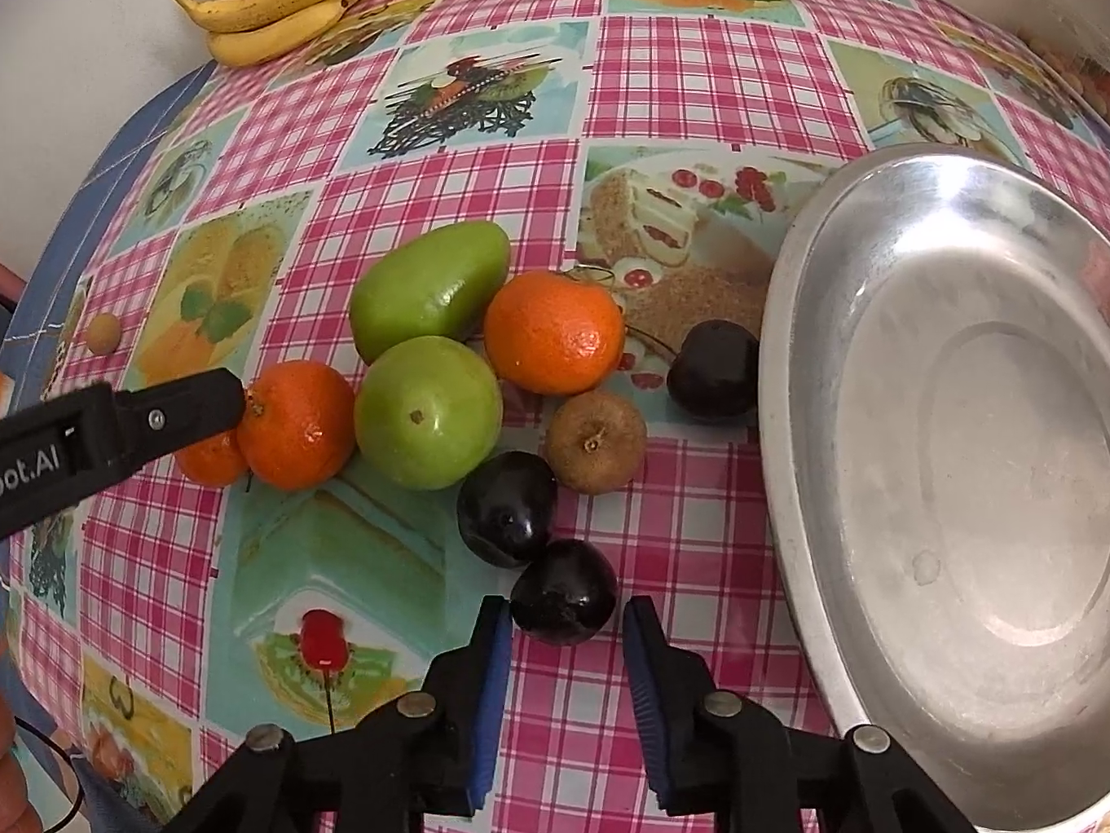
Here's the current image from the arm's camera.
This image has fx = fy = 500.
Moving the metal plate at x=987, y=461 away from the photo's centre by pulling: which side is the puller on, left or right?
right

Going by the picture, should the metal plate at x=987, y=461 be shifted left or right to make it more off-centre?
right

